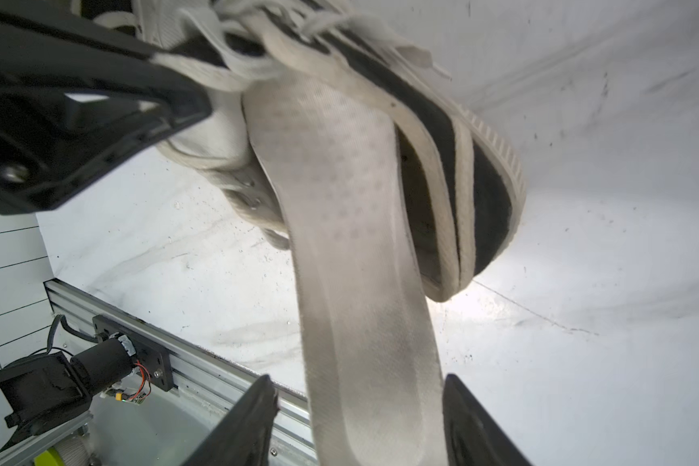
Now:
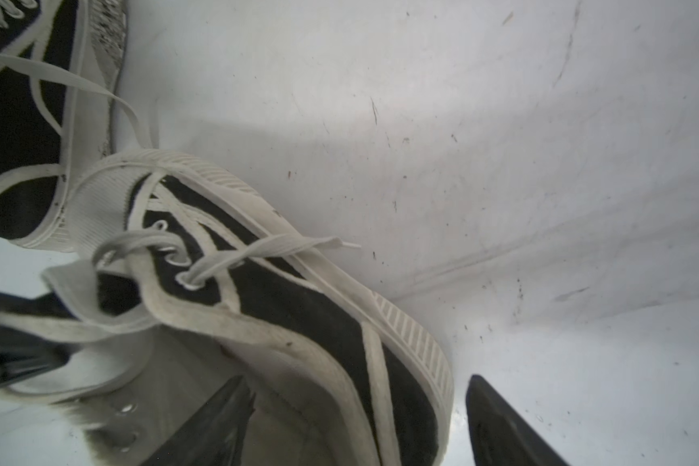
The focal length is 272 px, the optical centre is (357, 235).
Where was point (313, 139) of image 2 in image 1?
out of view
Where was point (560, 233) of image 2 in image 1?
[672, 6]
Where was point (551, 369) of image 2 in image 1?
[625, 167]
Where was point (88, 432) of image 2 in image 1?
[225, 191]
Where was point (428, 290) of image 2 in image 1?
[498, 102]
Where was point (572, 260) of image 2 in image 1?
[680, 40]
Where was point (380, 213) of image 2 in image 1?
[452, 21]
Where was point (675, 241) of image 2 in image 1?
out of view
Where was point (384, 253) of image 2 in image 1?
[453, 68]
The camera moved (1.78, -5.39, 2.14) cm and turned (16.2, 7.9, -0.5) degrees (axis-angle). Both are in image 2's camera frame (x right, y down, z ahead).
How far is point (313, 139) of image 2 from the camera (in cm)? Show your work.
In image 1: out of view, so can't triangulate
Estimated depth ≈ 18.6 cm
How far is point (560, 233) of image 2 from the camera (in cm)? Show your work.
In image 1: (672, 6)
Lens distortion: small, but non-square pixels can throw off triangulation
Estimated depth ≈ 14.3 cm
